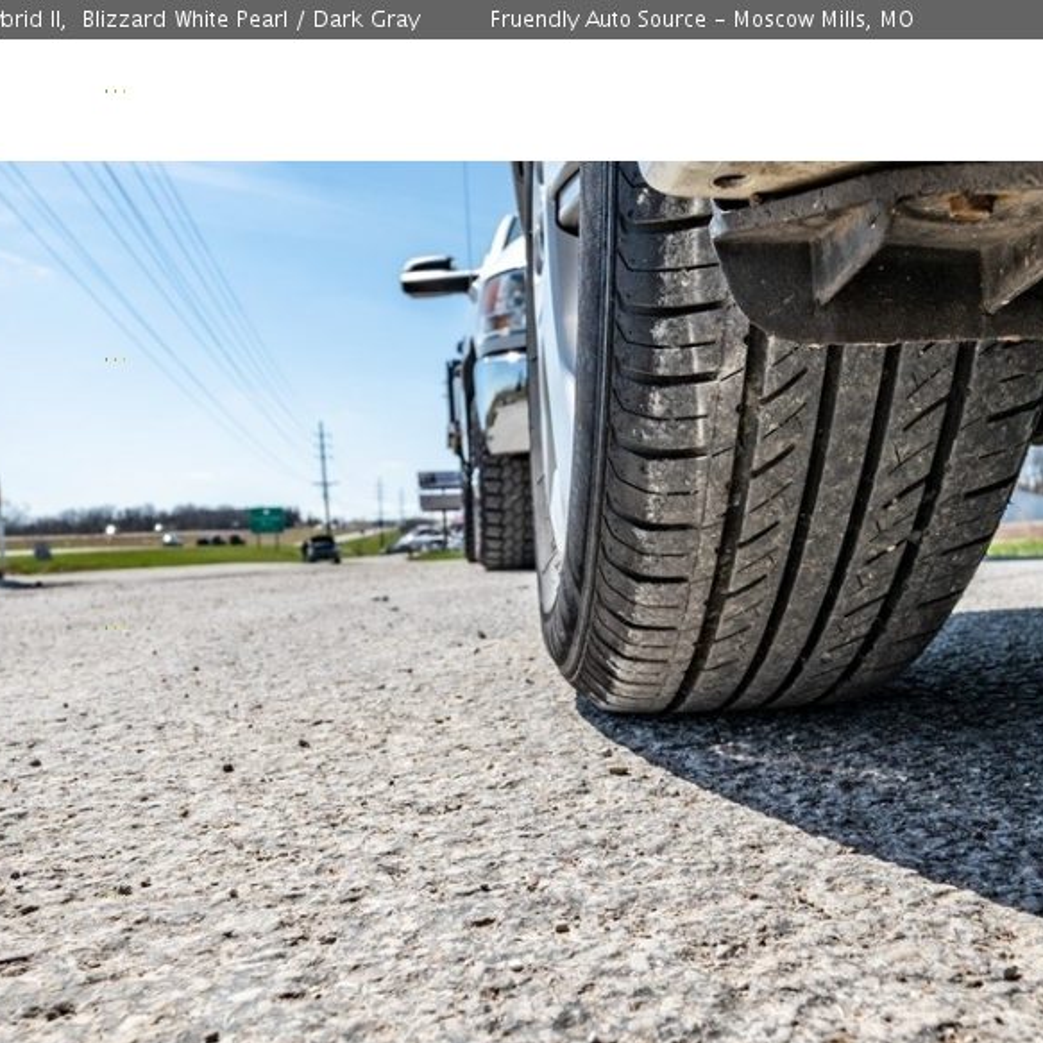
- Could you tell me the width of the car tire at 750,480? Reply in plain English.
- The car tire at 750,480 is approximately 19.0 cm in width.
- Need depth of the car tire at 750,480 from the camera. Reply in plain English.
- The photo places the car tire at 750,480 at a depth of 49.7 cm.
